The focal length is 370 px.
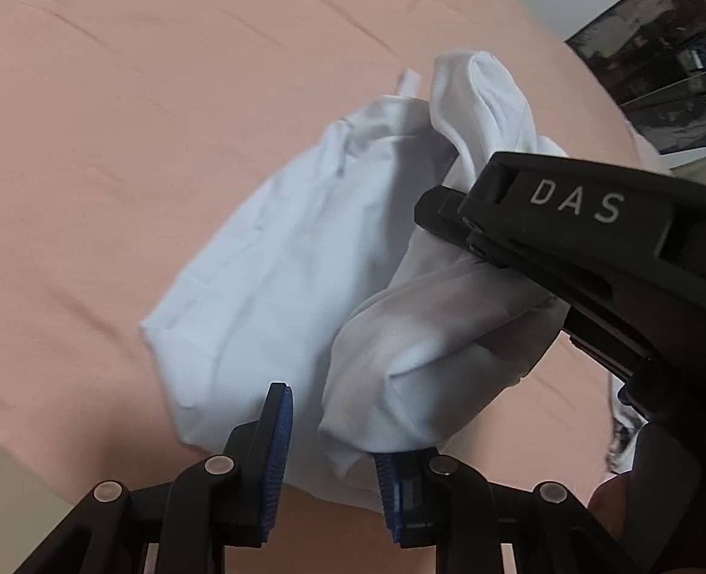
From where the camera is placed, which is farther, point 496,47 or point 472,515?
point 496,47

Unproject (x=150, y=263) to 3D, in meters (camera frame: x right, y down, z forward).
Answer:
(-0.101, -0.013, 0.167)

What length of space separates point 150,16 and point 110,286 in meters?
0.225

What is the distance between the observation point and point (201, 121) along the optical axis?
202mm

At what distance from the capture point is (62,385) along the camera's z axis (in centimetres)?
12.9

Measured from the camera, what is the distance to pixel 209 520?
0.188ft

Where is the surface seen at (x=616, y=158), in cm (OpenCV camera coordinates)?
(61.9, -30.2, 67.3)

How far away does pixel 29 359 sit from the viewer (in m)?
0.123

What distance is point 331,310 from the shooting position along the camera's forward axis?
171 mm

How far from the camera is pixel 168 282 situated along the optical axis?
0.168 meters

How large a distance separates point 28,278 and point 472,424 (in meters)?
0.284

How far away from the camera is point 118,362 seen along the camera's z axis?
0.480 ft

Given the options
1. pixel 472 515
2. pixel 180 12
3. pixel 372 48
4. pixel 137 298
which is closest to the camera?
pixel 472 515

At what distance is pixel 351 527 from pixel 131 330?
15.7 centimetres

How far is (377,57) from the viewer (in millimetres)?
309

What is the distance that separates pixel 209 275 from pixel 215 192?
0.176 ft

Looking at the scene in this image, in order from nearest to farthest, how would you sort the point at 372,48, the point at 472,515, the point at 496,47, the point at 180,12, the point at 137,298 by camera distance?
1. the point at 472,515
2. the point at 137,298
3. the point at 180,12
4. the point at 372,48
5. the point at 496,47

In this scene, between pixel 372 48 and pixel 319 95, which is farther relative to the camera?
pixel 372 48

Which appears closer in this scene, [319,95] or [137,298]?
[137,298]

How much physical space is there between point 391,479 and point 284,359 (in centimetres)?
9.3

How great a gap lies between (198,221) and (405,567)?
24.1 cm

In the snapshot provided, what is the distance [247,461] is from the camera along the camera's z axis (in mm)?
79

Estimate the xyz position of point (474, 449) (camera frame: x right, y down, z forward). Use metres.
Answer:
(0.086, 0.112, 0.233)
